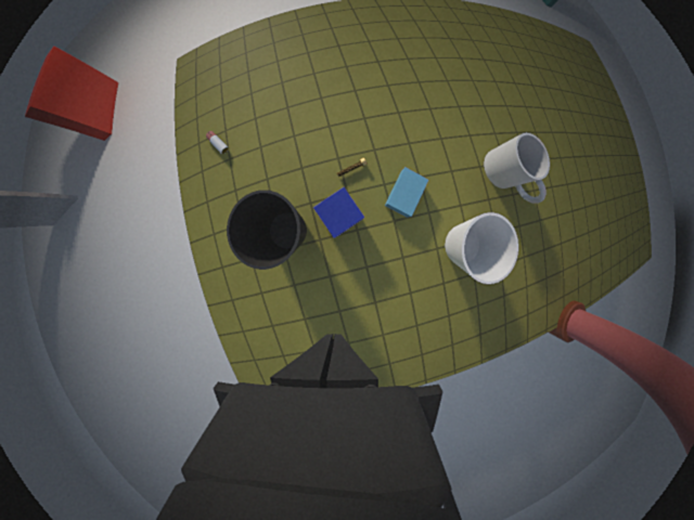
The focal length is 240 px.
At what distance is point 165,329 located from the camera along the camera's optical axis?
1.183 metres

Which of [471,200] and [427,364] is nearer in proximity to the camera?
[471,200]

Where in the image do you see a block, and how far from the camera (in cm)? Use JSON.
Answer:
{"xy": [407, 192], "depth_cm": 31.4}

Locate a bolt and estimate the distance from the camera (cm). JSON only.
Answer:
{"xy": [352, 167], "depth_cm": 32.7}

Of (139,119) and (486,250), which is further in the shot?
(139,119)

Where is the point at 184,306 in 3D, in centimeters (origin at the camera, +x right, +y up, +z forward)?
(-92.3, -26.2, 116.3)

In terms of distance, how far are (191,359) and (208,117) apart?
4.648 feet

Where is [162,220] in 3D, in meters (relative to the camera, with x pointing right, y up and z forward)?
(-1.061, 0.227, 1.111)

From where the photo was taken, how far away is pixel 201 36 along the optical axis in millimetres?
964

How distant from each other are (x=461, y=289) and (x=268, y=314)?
0.304 m

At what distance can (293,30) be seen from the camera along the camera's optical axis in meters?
0.304

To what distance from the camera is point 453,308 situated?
0.357 metres

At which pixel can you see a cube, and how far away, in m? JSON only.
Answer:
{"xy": [338, 212], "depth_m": 0.297}

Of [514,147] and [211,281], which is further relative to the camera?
[211,281]

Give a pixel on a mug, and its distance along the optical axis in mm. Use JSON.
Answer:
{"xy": [511, 169], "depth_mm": 269}

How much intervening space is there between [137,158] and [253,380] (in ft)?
5.334

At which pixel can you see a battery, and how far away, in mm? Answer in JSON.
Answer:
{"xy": [217, 142], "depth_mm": 317}

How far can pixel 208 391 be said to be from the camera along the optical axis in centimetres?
122.5

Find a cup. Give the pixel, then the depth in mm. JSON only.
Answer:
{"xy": [265, 230], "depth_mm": 326}

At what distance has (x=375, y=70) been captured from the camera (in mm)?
315

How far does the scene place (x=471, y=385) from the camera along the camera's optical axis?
1.202 m

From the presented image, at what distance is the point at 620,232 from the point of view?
0.336 m

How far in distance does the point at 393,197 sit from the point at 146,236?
1.502 meters
